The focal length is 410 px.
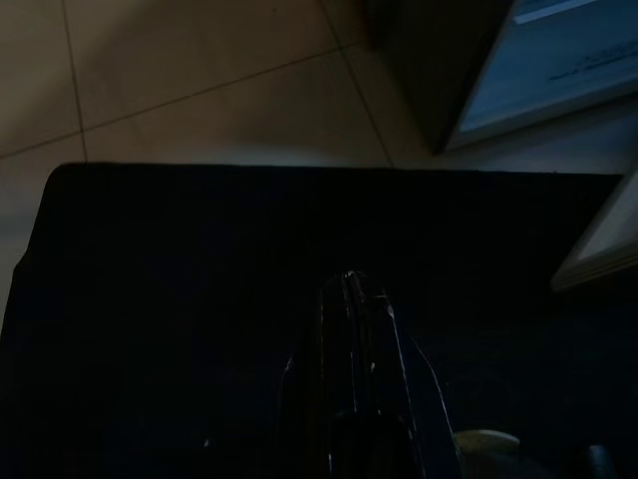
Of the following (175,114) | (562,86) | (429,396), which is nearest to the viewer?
(429,396)

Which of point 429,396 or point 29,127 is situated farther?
point 29,127

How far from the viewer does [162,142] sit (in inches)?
31.50

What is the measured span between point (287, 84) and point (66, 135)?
460 mm

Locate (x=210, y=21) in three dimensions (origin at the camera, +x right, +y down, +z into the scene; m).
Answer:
(-0.250, -0.475, 0.885)

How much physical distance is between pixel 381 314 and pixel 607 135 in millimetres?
837

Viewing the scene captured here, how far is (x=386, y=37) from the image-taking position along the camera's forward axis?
0.80 metres

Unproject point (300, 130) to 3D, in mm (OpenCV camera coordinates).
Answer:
(-47, -213, 804)

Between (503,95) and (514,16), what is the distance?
0.20 meters

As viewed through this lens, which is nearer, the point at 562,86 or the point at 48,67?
the point at 562,86

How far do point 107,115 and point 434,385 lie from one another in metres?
0.95

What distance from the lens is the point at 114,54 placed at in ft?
2.90

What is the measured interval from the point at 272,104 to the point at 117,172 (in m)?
0.34

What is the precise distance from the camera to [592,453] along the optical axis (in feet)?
1.82

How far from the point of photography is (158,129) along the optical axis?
2.654 feet

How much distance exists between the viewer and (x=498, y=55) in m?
0.53

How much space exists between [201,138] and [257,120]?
118 mm

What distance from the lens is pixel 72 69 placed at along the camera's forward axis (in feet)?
2.84

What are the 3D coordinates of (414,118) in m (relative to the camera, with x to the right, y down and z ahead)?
(0.176, -0.232, 0.789)

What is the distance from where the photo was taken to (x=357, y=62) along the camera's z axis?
2.744 feet

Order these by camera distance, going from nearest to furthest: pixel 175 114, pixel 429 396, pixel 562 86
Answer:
pixel 429 396 < pixel 562 86 < pixel 175 114

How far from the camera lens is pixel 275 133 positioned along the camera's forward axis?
80.6 centimetres

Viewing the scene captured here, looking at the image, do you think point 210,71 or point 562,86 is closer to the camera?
point 562,86
